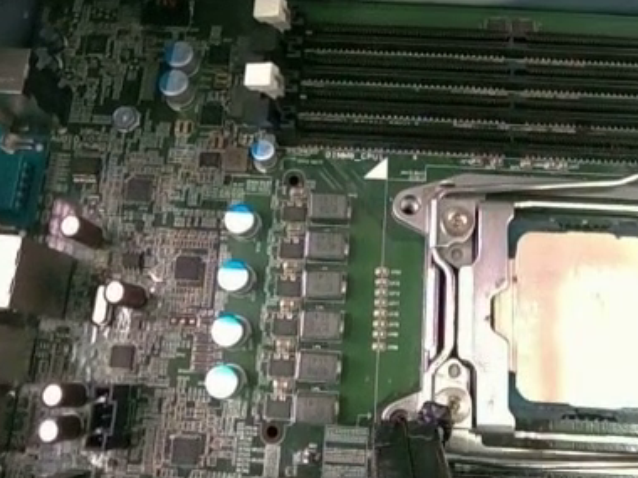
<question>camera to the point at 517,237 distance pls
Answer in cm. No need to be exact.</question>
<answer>17 cm</answer>
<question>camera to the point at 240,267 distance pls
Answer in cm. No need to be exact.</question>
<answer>17 cm</answer>
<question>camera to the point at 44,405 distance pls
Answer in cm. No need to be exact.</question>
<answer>17 cm</answer>
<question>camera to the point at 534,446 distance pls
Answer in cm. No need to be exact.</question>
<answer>17 cm</answer>
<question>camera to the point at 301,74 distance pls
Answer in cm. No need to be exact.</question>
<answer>19 cm</answer>
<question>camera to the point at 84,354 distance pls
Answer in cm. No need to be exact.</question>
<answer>18 cm</answer>
